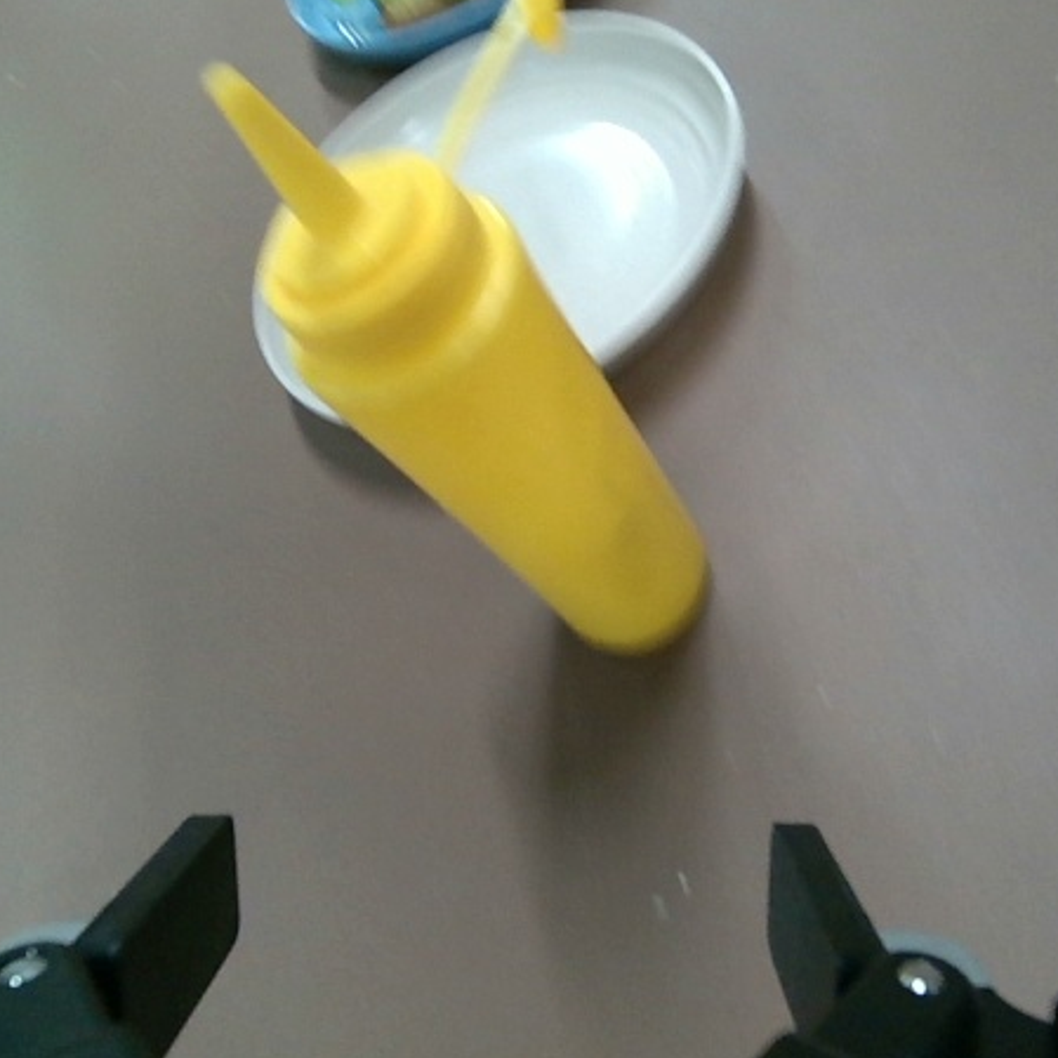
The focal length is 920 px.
Q: Dragging the blue plate at (354, 29) to the right in the image: away from the centre or toward the centre?
A: toward the centre
Q: Poking the blue plate at (354, 29) so it moves toward the image's vertical centre line: right or left side?
A: left
